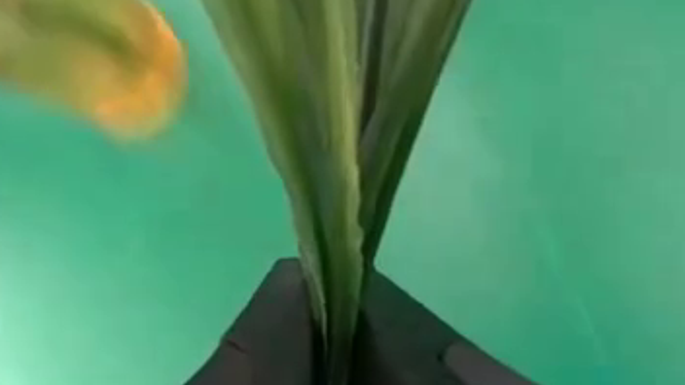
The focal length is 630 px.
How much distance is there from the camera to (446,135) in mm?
243

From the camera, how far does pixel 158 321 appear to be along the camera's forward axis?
0.885ft

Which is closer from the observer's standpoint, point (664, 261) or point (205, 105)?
point (664, 261)

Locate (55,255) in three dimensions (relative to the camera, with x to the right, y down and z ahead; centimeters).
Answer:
(-14.3, 3.2, 29.6)

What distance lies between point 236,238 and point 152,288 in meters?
0.048

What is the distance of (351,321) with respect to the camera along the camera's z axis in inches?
3.29

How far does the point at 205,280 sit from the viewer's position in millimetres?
266

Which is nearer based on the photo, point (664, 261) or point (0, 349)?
point (664, 261)

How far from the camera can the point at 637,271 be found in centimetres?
21.5

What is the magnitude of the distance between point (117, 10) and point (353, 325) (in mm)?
203

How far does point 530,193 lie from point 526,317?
4.2 centimetres

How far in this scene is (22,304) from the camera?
298 millimetres

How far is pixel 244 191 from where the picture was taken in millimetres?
268

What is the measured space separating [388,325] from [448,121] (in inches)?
6.87

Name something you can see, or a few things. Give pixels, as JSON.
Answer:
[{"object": "stem", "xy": [333, 69]}]

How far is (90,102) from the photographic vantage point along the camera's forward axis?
0.249 meters

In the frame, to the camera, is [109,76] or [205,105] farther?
[205,105]

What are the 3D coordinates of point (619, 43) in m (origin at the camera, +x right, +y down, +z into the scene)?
(0.093, -0.051, 0.229)
